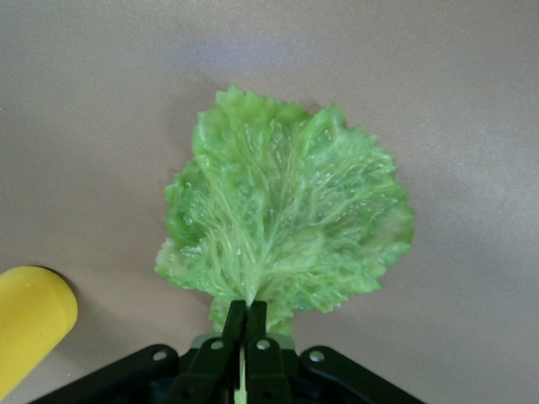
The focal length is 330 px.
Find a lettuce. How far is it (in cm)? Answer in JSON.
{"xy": [283, 224], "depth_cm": 14.5}
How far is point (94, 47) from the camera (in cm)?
14.7
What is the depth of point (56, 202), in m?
0.170
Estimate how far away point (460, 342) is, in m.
0.181
